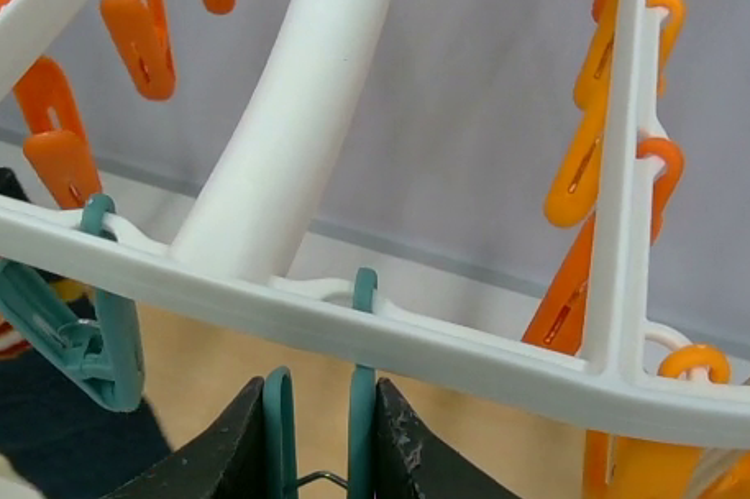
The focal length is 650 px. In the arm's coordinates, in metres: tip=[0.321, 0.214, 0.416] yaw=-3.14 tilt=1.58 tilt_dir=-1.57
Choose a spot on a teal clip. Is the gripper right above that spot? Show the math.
Teal clip: pixel (99, 355)
Spot straight below the gripper: (322, 391)
Gap right in the image ~ -0.055 m
Gap up in the image ~ 0.012 m
Image right, in the arm's axes = (cos(yaw), sin(yaw)) = (cos(-3.14), sin(-3.14)) = (-1.000, -0.002)
Image up, in the arm's axes = (-sin(yaw), cos(yaw)) = (0.002, -1.000)
Move = gap right * image right + gap up * image up = -0.055 * (-1.000, -0.002) + 0.012 * (0.002, -1.000) = (0.055, -0.012) m
Goal = tip + move = (0.321, 0.214) + (0.055, -0.012) = (0.376, 0.202) m
Distance to move = sqrt(0.055**2 + (-0.012)**2) = 0.056 m
Lined up (within 0.02 m)? 0.056 >= 0.02, so no
